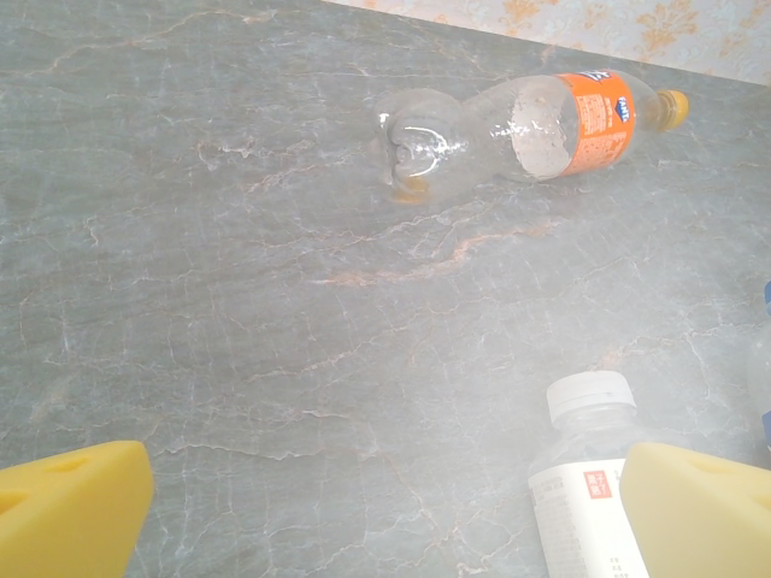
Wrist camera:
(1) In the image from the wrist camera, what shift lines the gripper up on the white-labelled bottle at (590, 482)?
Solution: right by 86 mm and down by 86 mm
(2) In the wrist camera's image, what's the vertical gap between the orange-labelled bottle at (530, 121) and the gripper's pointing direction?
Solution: up by 38 mm
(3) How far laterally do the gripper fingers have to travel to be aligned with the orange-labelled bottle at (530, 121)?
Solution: right by 91 mm
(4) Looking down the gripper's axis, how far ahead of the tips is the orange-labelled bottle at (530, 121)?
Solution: 250 mm
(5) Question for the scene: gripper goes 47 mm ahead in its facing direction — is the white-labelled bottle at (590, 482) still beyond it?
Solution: yes
